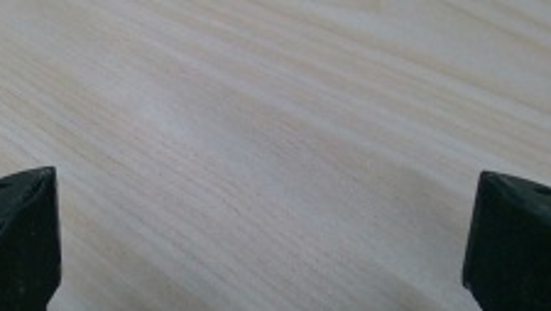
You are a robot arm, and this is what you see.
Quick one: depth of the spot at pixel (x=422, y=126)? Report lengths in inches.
Approx. 5.7 inches
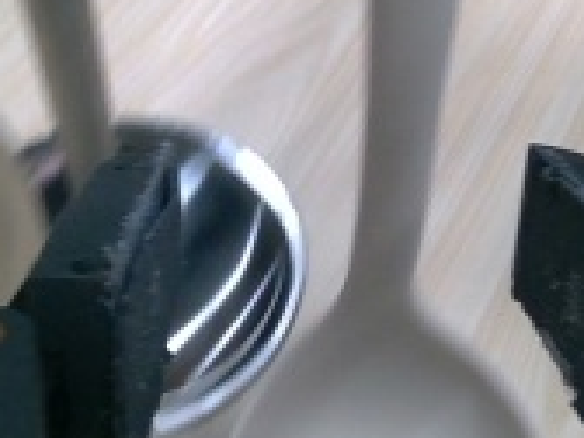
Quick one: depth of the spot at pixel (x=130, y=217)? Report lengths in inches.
Approx. 3.3 inches
